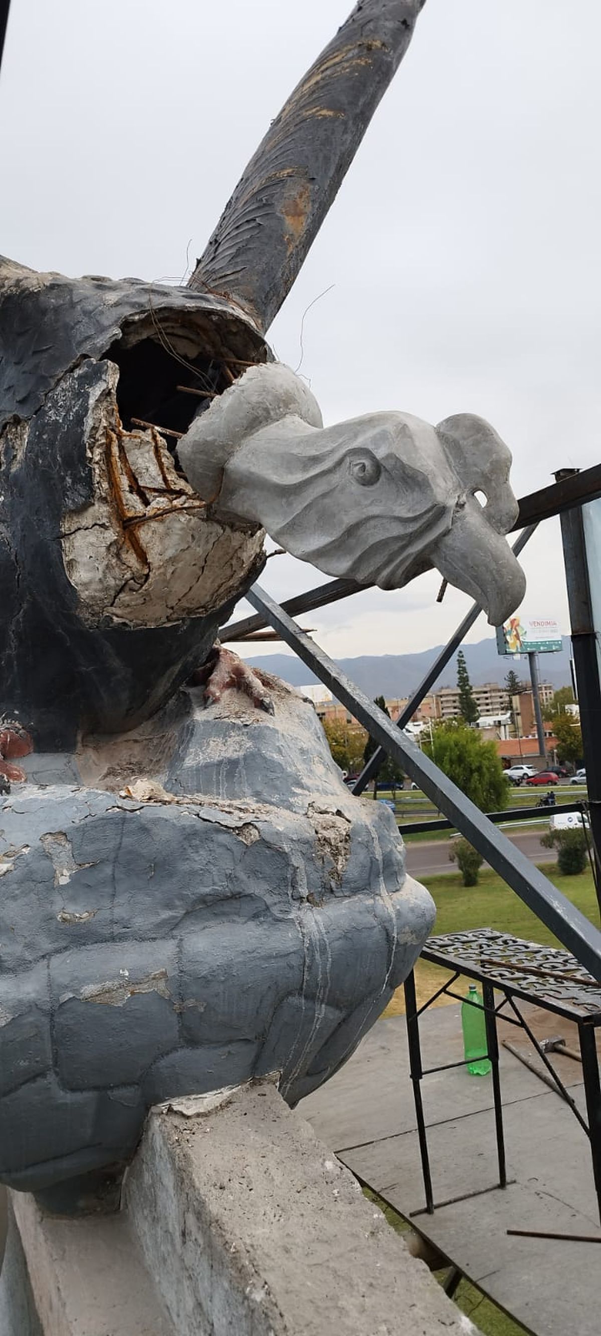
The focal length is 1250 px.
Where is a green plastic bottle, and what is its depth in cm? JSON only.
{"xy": [475, 1034], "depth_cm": 444.9}
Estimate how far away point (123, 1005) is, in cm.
173.7
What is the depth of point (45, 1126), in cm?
175.6
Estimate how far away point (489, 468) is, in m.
1.648
